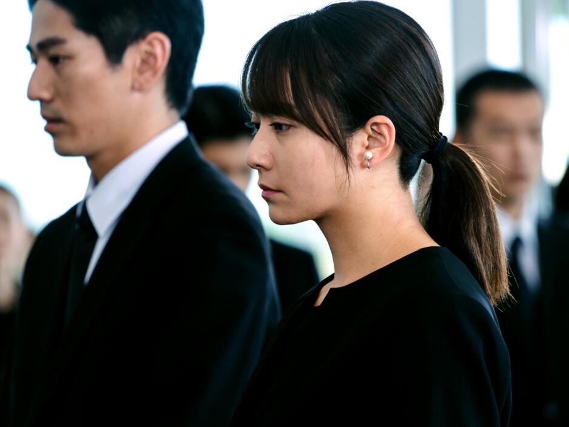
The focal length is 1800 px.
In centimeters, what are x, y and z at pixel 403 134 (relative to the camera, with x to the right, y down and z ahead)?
(15, -10, 225)

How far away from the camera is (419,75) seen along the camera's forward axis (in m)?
2.25

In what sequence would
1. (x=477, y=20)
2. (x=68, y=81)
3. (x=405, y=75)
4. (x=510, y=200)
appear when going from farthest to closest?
(x=477, y=20) > (x=510, y=200) > (x=68, y=81) > (x=405, y=75)

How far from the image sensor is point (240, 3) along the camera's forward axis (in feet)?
24.6

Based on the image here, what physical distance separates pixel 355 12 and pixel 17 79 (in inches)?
299

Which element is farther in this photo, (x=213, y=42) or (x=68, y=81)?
(x=213, y=42)

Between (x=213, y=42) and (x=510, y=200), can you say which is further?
(x=213, y=42)

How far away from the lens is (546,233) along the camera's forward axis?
16.6 ft

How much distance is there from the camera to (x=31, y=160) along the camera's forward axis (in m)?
9.37

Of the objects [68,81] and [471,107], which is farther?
[471,107]

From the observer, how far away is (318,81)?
221 centimetres

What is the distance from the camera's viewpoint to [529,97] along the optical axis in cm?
514

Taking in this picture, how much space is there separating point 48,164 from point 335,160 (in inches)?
280

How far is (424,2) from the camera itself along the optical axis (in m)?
7.12

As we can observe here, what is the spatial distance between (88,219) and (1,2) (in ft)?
21.5

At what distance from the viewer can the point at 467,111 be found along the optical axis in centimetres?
527

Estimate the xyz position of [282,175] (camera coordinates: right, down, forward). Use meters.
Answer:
(0.00, -0.05, 2.28)

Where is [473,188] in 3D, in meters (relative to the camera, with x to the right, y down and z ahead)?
(0.26, -0.03, 2.43)

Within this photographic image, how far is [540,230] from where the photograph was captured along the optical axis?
506 cm

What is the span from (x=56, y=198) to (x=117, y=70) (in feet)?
20.2

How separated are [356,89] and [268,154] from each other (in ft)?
0.53

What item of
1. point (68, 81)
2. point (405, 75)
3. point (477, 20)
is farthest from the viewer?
point (477, 20)

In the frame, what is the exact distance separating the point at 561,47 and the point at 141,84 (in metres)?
4.60
